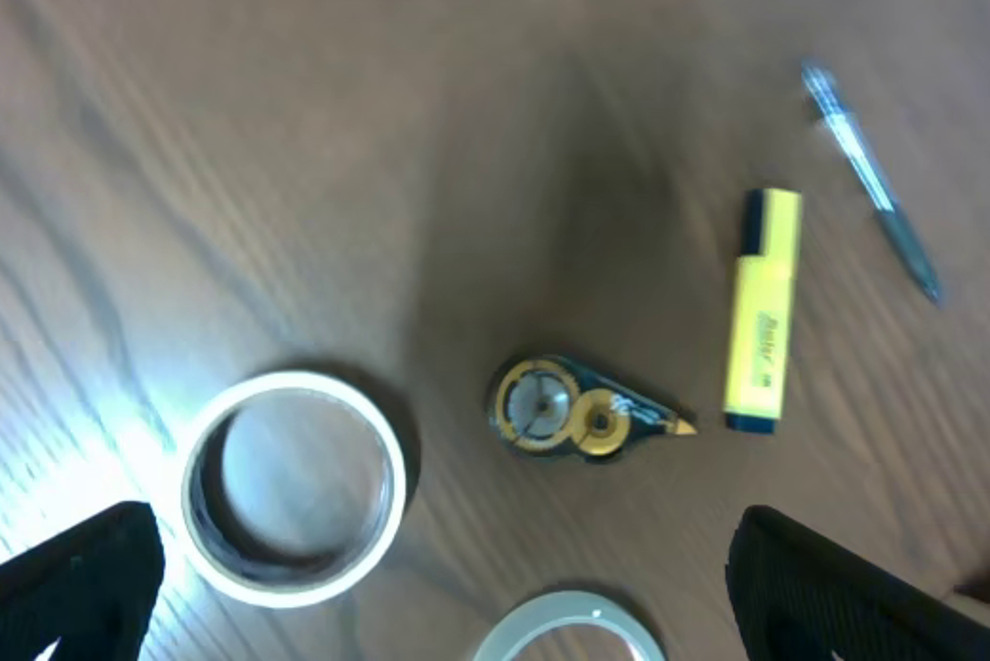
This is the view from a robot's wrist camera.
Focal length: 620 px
Suppose the yellow-black correction tape dispenser at pixel column 564, row 412 is dragged straight away from the tape roll at pixel column 273, row 583. Which way does it move in the camera's view, left or right?
Right
Suppose the yellow highlighter at pixel column 772, row 206 is slid to the right in the camera's view while the gripper stays still. Relative to the gripper, is the yellow highlighter at pixel column 772, row 206 moving toward it or away from it?
Away from it
Cropping away the lower part of the picture bit by bit, which of the tape roll at pixel column 273, row 583 or the yellow-black correction tape dispenser at pixel column 564, row 412 is the last to remain?
The yellow-black correction tape dispenser
If this photo were printed on thin paper and viewed from the printed side, on which side would the tape roll at pixel column 273, row 583 be: left or right?
Left
Which side of the photo, top or bottom, should a crop start from so that the pen at pixel column 819, row 80 disappears before the yellow highlighter at pixel column 772, row 206?
Top
To find the pen at pixel column 819, row 80 in the image after spotting the yellow-black correction tape dispenser at pixel column 564, row 412, should I look left or right?
Right
